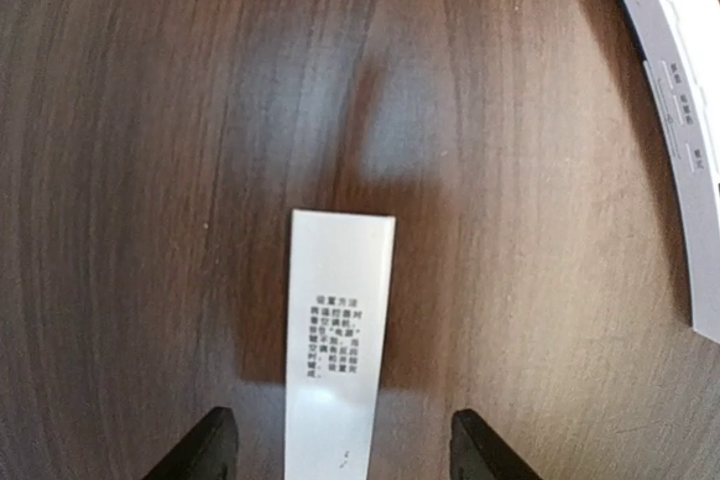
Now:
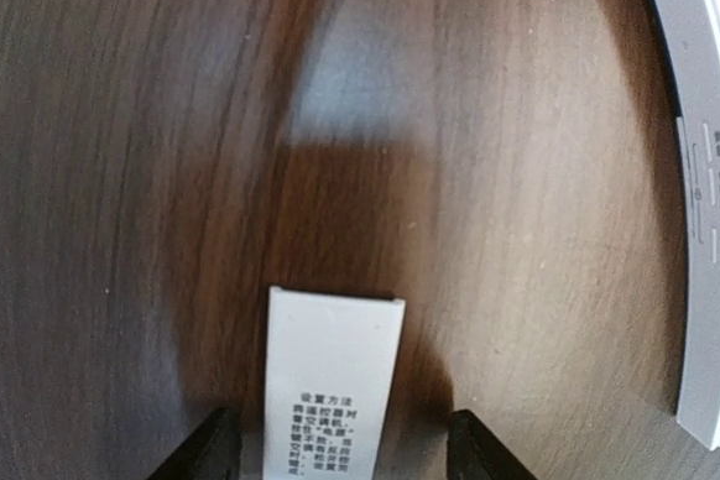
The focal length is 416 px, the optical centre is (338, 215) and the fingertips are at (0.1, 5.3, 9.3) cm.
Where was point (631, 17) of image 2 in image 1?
out of view
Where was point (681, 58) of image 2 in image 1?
[637, 14]
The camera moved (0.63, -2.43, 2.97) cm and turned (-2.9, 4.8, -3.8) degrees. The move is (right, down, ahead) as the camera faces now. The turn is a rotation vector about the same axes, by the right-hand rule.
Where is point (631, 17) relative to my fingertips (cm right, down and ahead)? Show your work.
In image 1: out of view, so can't triangulate
Estimated depth ≈ 8.2 cm
Right of the camera ≈ 7.7 cm
Down from the camera ≈ -5.2 cm
Offset = (right, down, depth) - fingertips = (7.7, -5.2, 8.2) - (0.1, 5.3, 9.3) = (7.6, -10.5, -1.1) cm
Between the fingers? no
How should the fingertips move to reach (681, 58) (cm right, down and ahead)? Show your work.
In image 1: (637, 14)
Lens distortion: significant, but it mostly cancels in the depth
With the camera's turn undone = (637, 14) rotated by (2.9, -4.8, 3.8) degrees = (606, 18)
Disparity in x = 606 - 681 = -75 px
Pixels from centre = 606 - 338 = 268 px
Depth = (focal length * move right - pixels from centre * move ahead) / disparity = (416 * 0.63 - 268 * 2.97) / (-75) = (262.08 - 795.96) / (-75) = -533.88 / (-75) = 7.1 cm
Right of the camera ≈ 8.2 cm
Down from the camera ≈ -3.7 cm
Offset = (right, down, depth) - fingertips = (8.2, -3.7, 7.1) - (0.1, 5.3, 9.3) = (8.1, -9.0, -2.2) cm
Between the fingers? no
